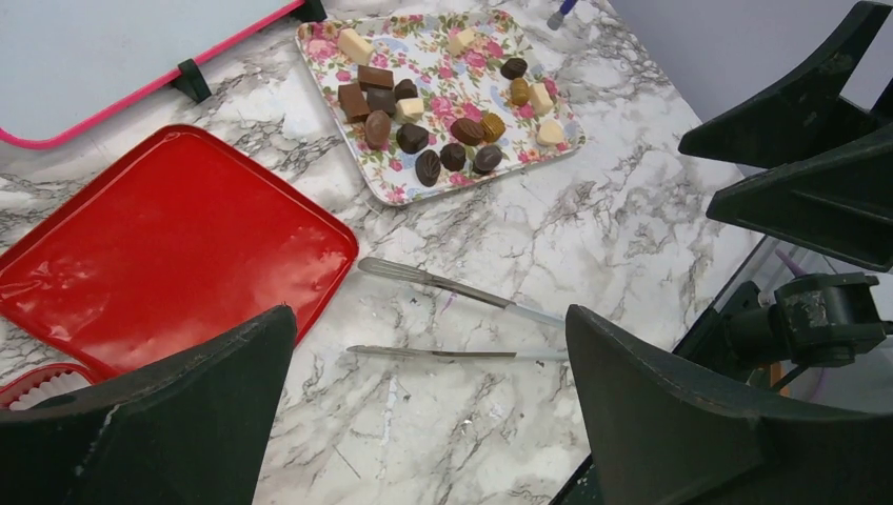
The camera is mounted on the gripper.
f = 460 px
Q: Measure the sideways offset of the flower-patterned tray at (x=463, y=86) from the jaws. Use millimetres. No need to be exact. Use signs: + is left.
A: -26
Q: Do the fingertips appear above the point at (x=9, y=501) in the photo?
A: yes
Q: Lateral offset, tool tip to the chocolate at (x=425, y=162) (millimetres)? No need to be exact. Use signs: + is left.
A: +14
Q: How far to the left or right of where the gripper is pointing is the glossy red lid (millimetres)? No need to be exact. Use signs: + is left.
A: +190
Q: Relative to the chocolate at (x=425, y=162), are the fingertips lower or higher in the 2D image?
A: lower
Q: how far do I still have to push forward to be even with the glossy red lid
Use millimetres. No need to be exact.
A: 150
